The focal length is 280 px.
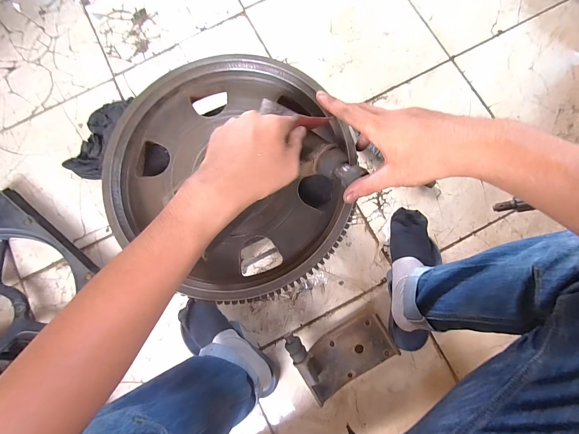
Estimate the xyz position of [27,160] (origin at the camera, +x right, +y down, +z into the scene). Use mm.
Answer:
(-674, -144, 728)

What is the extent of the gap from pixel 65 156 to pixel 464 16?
108.3cm

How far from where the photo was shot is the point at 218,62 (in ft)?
1.22

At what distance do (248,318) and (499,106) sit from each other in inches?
31.35

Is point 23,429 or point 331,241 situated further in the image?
point 331,241

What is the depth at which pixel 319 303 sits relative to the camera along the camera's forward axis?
2.120ft

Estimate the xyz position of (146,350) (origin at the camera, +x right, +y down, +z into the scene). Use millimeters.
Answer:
(-316, 295, 627)

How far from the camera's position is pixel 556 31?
2.346 ft

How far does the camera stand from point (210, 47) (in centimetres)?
76.1

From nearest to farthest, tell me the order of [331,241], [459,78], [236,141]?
[236,141] → [331,241] → [459,78]

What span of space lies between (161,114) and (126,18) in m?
0.65

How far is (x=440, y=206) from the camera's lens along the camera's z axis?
0.67 meters

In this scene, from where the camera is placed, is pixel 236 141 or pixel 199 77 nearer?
pixel 236 141

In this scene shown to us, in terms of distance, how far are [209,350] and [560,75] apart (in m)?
1.02

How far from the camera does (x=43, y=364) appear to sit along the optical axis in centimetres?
16.6

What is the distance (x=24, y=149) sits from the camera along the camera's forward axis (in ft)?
2.41

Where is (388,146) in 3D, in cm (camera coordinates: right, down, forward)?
(9.2, -6.6, 26.5)

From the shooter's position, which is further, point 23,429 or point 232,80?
point 232,80

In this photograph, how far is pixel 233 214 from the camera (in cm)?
22.9

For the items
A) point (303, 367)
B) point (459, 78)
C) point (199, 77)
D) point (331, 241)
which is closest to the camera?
point (331, 241)

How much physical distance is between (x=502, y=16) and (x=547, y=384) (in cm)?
87.3

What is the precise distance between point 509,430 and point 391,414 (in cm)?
36.9

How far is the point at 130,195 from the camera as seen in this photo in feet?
1.20
